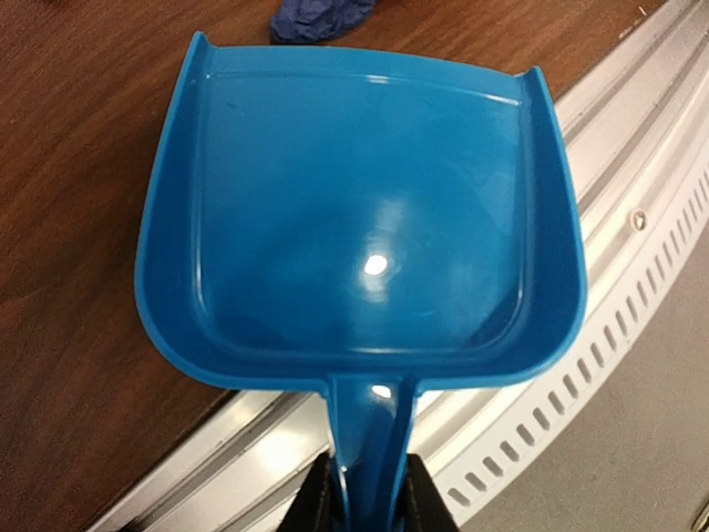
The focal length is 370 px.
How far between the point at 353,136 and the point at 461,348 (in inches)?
2.79

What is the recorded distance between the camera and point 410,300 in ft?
0.34

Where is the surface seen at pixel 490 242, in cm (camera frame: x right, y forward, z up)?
(3.8, 10.8, 1.1)

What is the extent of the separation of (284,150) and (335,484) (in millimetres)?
93

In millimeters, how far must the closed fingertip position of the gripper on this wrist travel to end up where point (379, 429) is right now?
23

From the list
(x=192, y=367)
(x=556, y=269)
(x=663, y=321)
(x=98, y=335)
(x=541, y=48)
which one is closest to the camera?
(x=192, y=367)

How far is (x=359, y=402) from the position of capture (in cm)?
8.0

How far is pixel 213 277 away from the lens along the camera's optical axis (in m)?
0.10

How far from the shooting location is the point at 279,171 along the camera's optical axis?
0.11 meters

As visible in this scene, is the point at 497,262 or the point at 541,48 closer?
the point at 497,262

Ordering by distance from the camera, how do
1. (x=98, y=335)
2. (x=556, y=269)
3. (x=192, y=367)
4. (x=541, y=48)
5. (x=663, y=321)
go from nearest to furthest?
1. (x=192, y=367)
2. (x=556, y=269)
3. (x=98, y=335)
4. (x=541, y=48)
5. (x=663, y=321)

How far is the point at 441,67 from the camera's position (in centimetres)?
11.6

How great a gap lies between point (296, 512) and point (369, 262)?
67 millimetres

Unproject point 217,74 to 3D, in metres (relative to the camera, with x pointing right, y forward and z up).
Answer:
(-0.050, 0.108, 0.069)

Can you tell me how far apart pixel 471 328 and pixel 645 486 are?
23.1 centimetres

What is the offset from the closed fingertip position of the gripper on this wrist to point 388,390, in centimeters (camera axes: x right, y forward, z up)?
(0.4, -1.2, 2.8)

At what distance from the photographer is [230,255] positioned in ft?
0.33

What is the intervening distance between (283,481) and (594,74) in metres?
0.25

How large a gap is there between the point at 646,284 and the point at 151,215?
22.5 centimetres

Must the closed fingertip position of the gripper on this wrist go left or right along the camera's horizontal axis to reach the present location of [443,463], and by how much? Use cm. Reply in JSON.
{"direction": "right", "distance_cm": 3.5}

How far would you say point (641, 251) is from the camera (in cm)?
16.2

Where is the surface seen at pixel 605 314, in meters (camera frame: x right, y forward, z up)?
(0.121, 0.160, -0.019)

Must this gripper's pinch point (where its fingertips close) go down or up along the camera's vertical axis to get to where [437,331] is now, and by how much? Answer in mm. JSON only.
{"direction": "up", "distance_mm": 38}

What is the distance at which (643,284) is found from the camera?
16.4 cm

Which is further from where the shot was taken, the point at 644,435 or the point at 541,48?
the point at 644,435

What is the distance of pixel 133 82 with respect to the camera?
115mm

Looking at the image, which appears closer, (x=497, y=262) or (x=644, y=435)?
(x=497, y=262)
